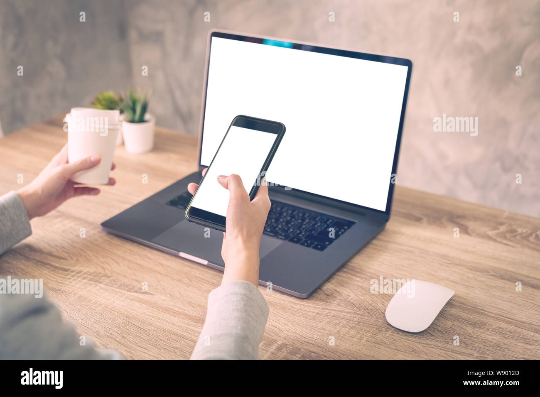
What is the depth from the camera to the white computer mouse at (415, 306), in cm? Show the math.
Edge pixels: (433, 283), (397, 328)
Physical size parallel to the image plane ~ 9.1 cm
Size in pixels = sqrt((433 - 397)**2 + (328 - 283)**2) = 58 px
Focal length ~ 480 px
Depth = focal length * physical size / size in pixels = 480 * 9.1 / 58 = 75.3 cm
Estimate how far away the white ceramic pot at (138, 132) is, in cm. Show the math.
Edge pixels: (146, 113), (146, 152)
Physical size parallel to the image plane ~ 10.8 cm
Size in pixels = 152 - 113 = 39 px
Depth = focal length * physical size / size in pixels = 480 * 10.8 / 39 = 132.9 cm
